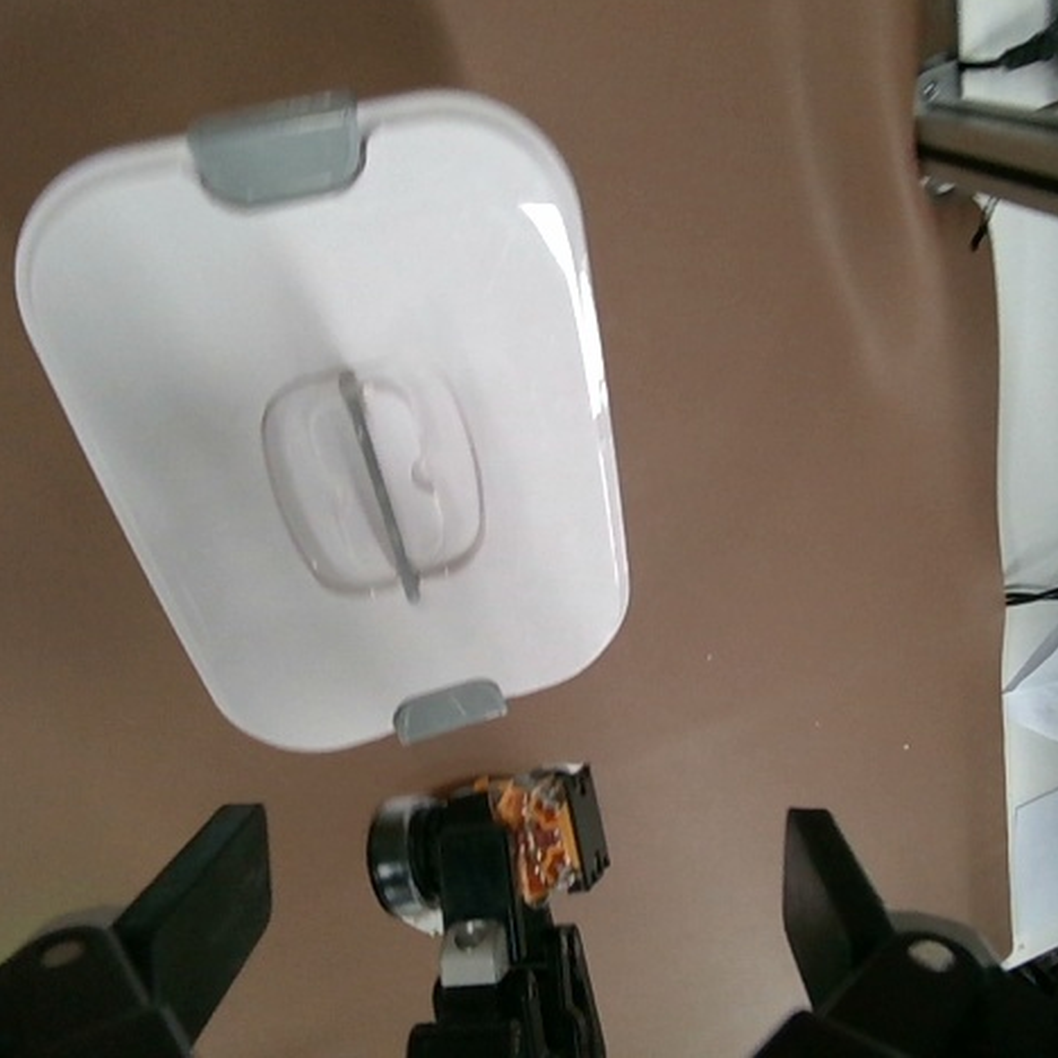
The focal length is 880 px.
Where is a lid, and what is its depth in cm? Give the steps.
Position in the image: (193, 378)
Endpoints: (96, 475), (606, 373)
Apparent size = sqrt((606 - 96)**2 + (475 - 373)**2) = 520 px
True size ~ 24.0 cm
Depth = focal length * true size / apparent size = 880 * 24.0 / 520 = 40.6 cm
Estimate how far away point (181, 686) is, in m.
0.629
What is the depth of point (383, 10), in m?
0.461
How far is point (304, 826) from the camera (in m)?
0.729
